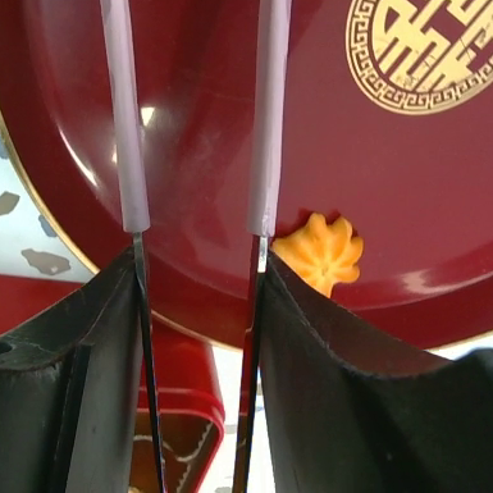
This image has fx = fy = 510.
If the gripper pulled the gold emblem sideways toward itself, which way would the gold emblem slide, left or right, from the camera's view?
left
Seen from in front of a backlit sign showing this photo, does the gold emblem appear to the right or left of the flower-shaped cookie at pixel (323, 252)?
right
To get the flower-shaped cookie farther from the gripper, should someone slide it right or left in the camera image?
right
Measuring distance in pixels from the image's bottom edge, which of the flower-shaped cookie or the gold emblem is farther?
the gold emblem
